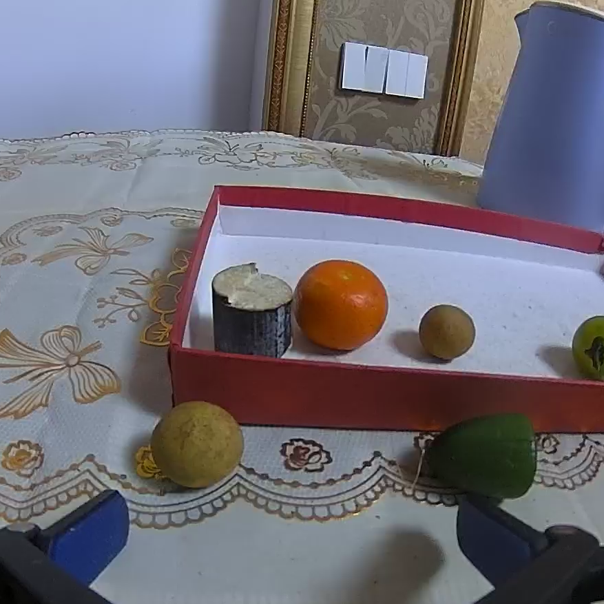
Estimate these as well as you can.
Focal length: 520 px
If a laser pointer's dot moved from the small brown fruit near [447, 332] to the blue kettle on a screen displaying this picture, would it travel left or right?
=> right
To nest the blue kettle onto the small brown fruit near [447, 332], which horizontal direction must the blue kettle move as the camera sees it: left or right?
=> left
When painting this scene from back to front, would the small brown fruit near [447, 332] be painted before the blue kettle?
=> no
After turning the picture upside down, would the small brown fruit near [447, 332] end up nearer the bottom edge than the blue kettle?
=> no
